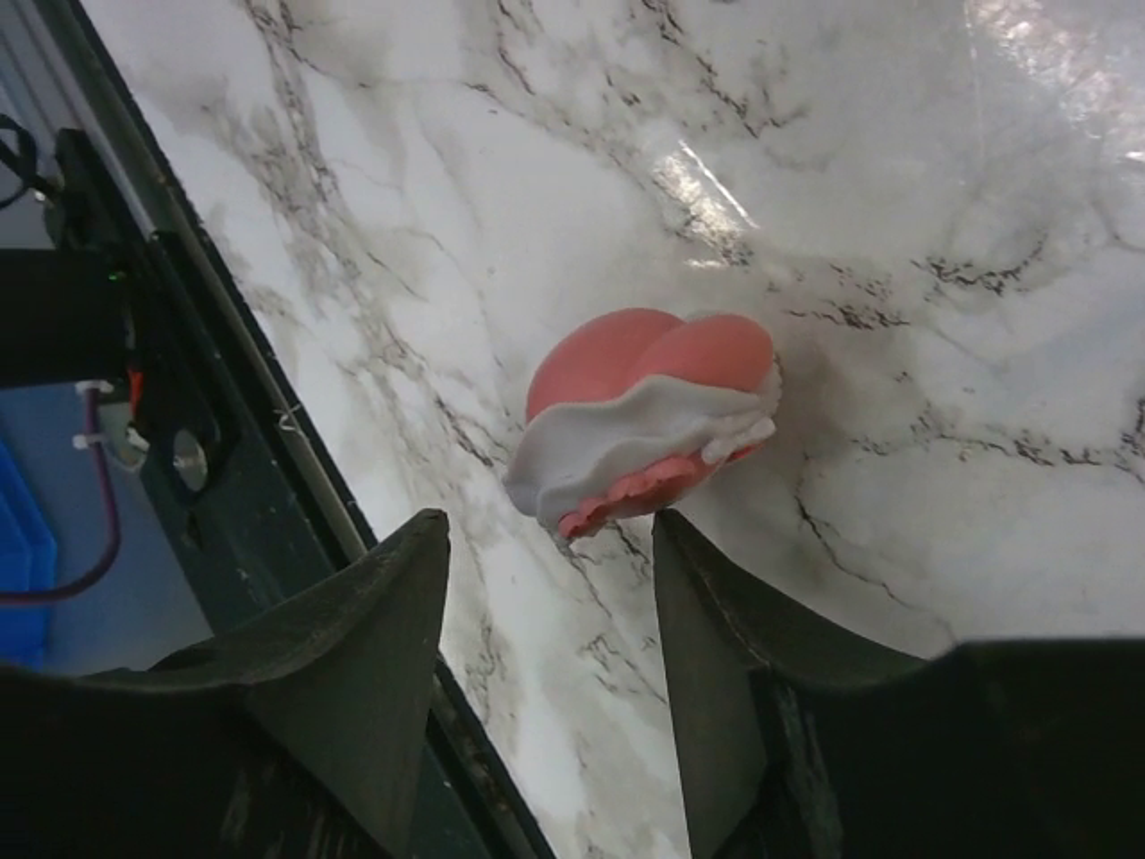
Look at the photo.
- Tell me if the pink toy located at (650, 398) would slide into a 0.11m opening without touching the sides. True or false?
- true
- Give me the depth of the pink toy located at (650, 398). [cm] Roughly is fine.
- approximately 11cm
